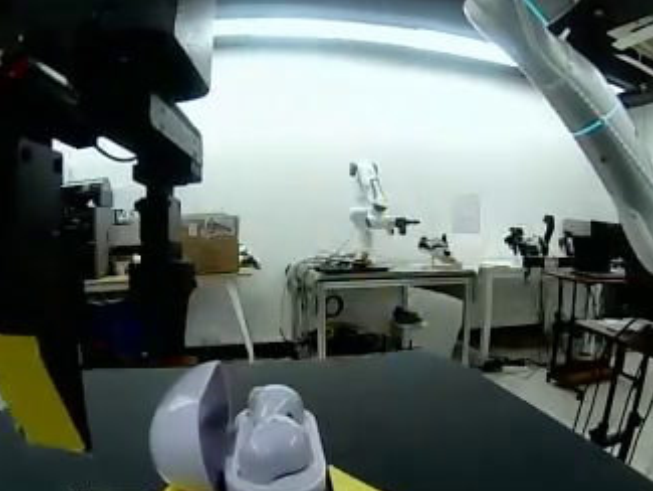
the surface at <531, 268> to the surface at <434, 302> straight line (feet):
2.5
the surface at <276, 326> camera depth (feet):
10.1
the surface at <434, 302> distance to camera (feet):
9.5
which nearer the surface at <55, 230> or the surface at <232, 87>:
surface at <55, 230>
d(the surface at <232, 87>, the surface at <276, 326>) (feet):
6.1
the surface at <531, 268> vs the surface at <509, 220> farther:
surface at <509, 220>
